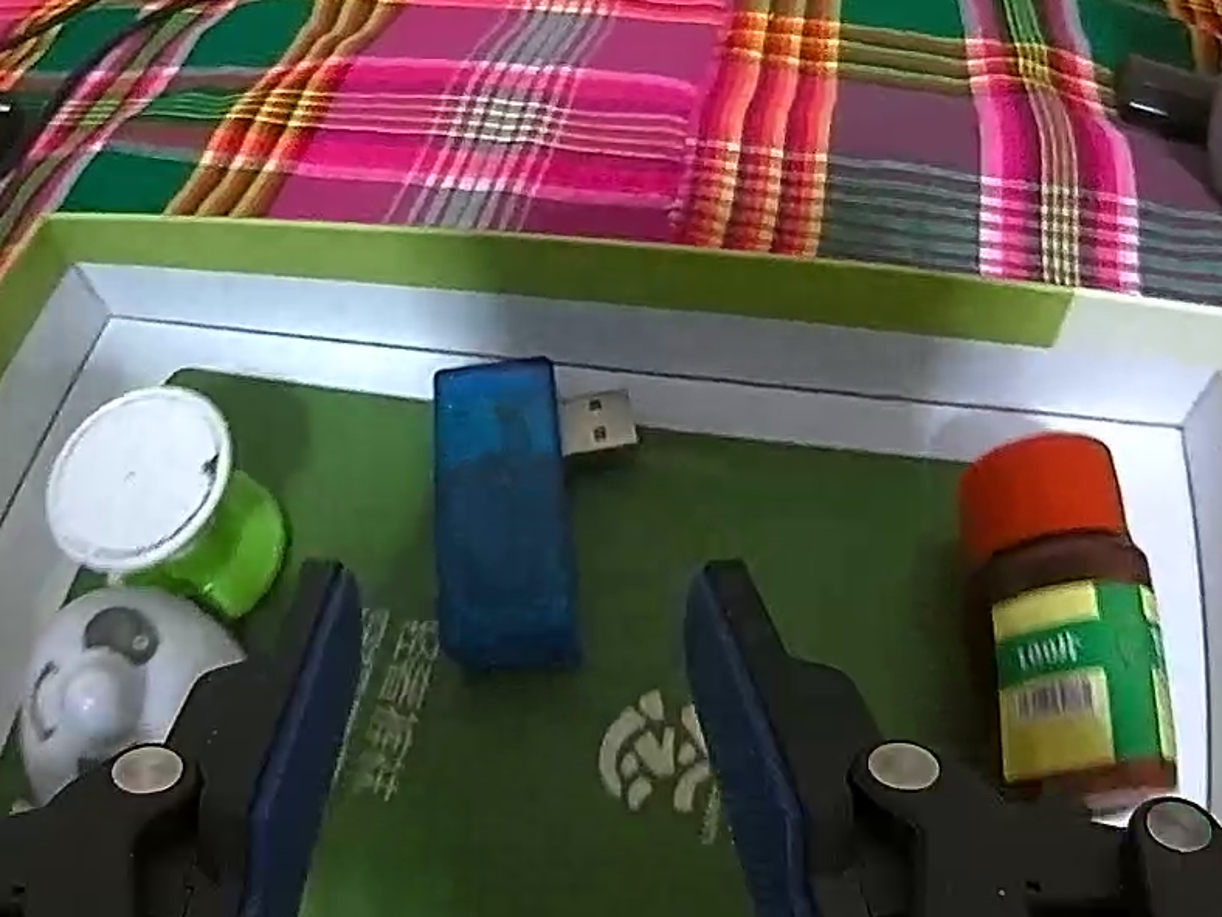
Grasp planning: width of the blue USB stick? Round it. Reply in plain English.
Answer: That'd be about 2 centimeters.
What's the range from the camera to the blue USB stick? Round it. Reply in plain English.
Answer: About 14 centimeters.
